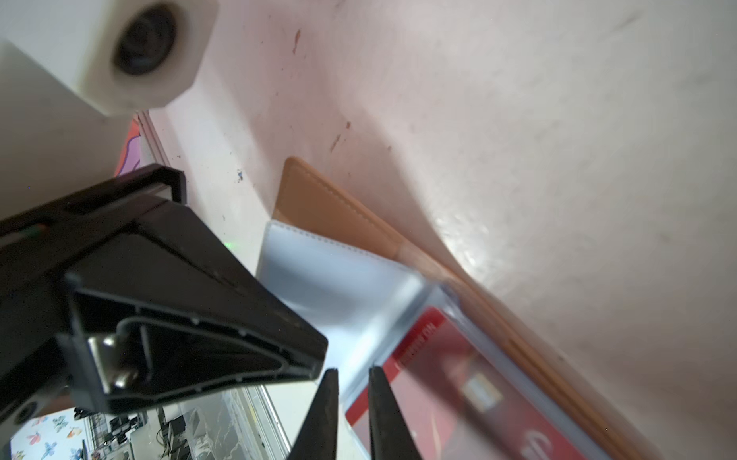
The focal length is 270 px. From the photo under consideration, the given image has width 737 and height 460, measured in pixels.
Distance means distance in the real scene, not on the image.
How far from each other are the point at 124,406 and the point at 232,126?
17.0 centimetres

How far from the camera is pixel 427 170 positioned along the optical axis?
0.09 m

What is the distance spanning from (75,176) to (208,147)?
0.17 m

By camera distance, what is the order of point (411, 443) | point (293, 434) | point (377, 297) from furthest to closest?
point (293, 434) > point (377, 297) > point (411, 443)

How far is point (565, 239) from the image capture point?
2.85 inches

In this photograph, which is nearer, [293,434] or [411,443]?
[411,443]

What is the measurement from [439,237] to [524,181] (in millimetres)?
32

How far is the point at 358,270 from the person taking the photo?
103 millimetres

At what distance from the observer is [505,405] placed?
83 mm

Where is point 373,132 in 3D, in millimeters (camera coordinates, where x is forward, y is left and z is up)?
(107, -1, 36)

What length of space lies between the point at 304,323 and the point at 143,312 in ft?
0.17

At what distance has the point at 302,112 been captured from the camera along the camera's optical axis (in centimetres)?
13.5

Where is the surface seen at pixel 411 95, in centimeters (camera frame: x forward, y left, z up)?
(9.2, -1.4, 4.3)

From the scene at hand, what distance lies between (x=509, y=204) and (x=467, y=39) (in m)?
0.05

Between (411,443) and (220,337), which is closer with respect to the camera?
(411,443)

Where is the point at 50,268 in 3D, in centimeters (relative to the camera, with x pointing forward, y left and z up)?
(6.3, 8.1, -0.9)

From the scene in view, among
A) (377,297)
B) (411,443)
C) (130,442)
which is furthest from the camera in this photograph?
(130,442)

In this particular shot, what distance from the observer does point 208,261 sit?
92mm

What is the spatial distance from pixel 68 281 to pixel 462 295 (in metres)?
0.12

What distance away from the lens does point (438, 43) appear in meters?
0.08

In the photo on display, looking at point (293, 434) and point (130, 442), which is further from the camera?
point (130, 442)

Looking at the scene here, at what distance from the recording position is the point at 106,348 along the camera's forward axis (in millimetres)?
78

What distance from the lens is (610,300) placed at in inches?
2.74
